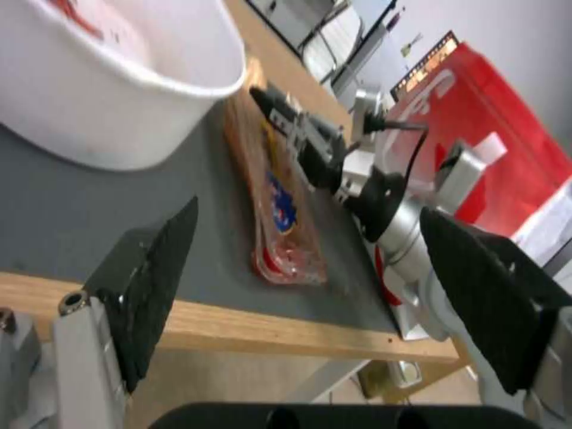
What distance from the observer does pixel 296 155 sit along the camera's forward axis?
0.344 m

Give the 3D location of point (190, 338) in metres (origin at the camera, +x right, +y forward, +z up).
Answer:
(-0.072, 0.219, -0.070)

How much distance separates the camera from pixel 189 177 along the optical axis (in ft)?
0.946

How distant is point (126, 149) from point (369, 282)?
0.381 metres

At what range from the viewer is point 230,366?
3.923 ft

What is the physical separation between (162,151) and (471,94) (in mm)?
384

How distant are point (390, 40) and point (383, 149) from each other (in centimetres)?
349.8

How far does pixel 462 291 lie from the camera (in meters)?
0.097

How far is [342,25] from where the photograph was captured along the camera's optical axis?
2586 millimetres

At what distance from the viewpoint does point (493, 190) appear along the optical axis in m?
0.376

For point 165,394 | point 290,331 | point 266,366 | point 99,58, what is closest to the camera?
point 99,58

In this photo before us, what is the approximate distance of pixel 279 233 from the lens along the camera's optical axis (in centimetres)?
29.8

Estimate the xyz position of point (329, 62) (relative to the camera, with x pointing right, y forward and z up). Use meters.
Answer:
(0.360, 2.356, 0.934)

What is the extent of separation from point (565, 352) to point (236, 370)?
126.7 cm

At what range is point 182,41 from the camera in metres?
0.304

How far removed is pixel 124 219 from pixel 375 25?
369.5cm

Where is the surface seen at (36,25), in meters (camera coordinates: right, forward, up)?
(-0.118, 0.136, 0.067)

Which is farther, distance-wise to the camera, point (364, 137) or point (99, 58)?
point (364, 137)

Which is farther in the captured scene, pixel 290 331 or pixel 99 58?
pixel 290 331

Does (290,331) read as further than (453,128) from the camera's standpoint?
No

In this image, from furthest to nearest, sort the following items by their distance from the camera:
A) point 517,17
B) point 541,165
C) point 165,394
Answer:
point 517,17 > point 165,394 > point 541,165

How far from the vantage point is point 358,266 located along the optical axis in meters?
0.470

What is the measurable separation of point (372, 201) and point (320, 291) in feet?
0.338
